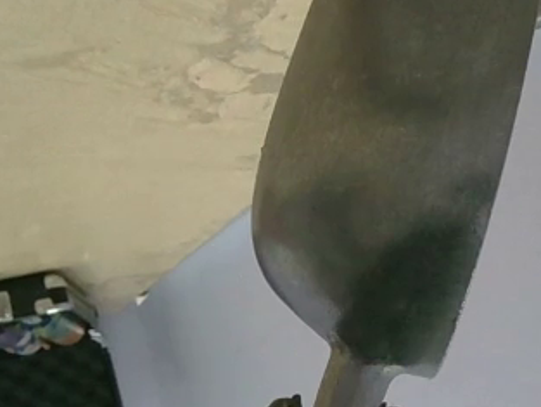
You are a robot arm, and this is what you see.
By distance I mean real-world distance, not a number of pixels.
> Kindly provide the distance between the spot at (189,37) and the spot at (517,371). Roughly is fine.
26 cm.
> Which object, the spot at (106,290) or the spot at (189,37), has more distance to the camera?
The spot at (106,290).
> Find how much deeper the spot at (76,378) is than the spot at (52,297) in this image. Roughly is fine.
20 cm.
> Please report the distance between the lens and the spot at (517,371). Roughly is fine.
41 cm.
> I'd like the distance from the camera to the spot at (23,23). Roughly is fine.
29 cm.
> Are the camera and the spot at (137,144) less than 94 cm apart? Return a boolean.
True
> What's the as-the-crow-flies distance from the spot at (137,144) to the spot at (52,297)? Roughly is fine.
29 cm.
